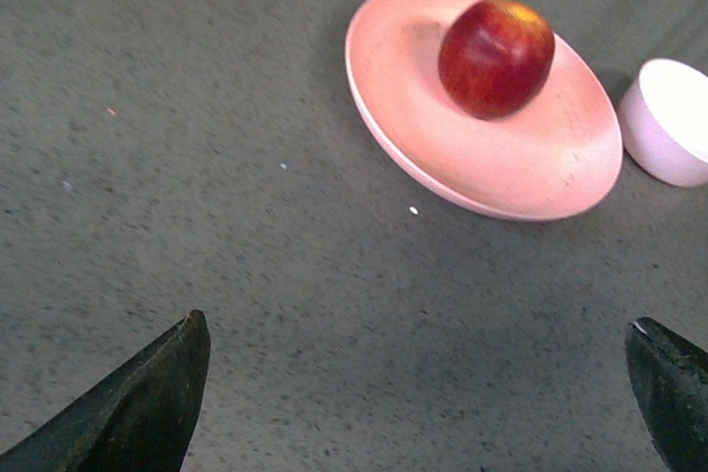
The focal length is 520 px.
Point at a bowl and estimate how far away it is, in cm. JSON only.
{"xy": [693, 132], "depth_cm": 46.3}
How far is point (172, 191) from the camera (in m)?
0.284
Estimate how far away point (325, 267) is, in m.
0.291
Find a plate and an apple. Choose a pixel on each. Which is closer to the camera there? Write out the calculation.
Plate: at (544, 163), depth: about 39.0 cm
Apple: at (498, 47), depth: about 34.3 cm
Comparison: 34.3 < 39.0
Closer: apple
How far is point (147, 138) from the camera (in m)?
0.295
